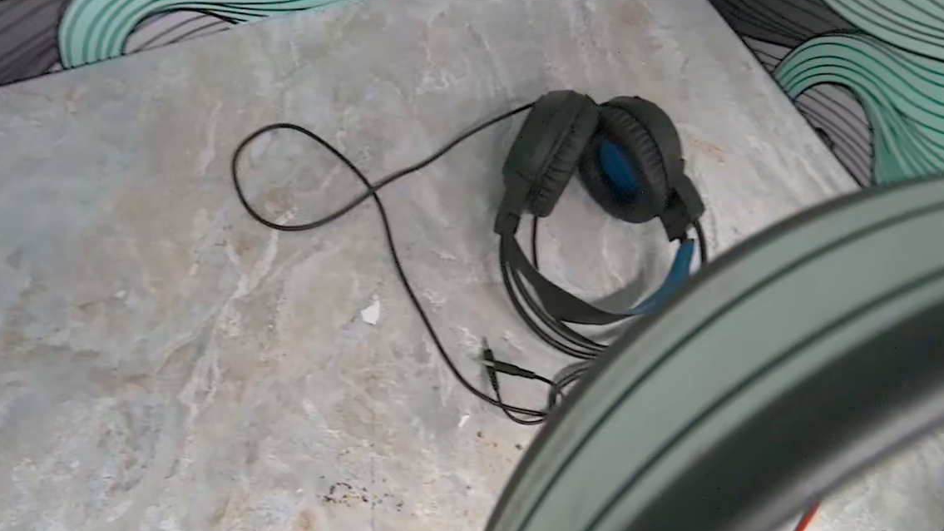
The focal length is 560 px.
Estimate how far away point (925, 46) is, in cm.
59.7
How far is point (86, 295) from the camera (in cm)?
42.7
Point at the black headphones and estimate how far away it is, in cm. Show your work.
Pixel: (611, 144)
Endpoints: (581, 324), (618, 97)
Span in pixels = √((618 − 581)² + (324 − 97)²) = 230 px
Real span ≈ 18.4 cm
Depth = focal length × real span / span in pixels = 560 × 18.4 / 230 = 44.8 cm
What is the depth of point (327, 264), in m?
0.474
